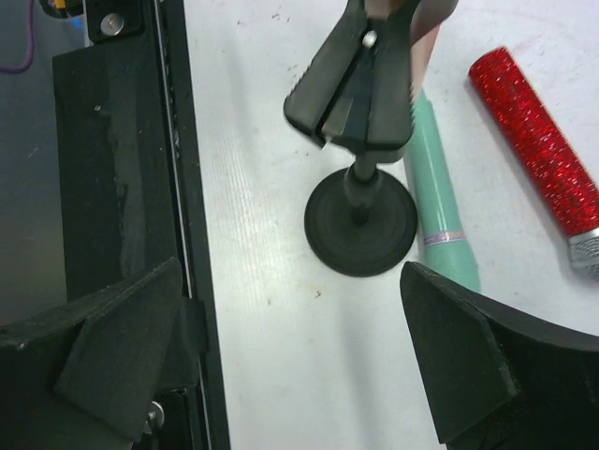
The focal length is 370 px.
Question: Need depth of pixel <527, 285> from the camera. Answer in millimeters. A rough figure will do.
Answer: Roughly 340 mm from the viewpoint.

Question: What is the distance between the camera and pixel <109, 300>? Answer in millimeters. A rough figure will do.
Answer: I'd estimate 99 mm.

Question: Estimate the camera's range to pixel <212, 117>. Answer in millimeters. A rough figure will do.
Answer: Depth: 414 mm.

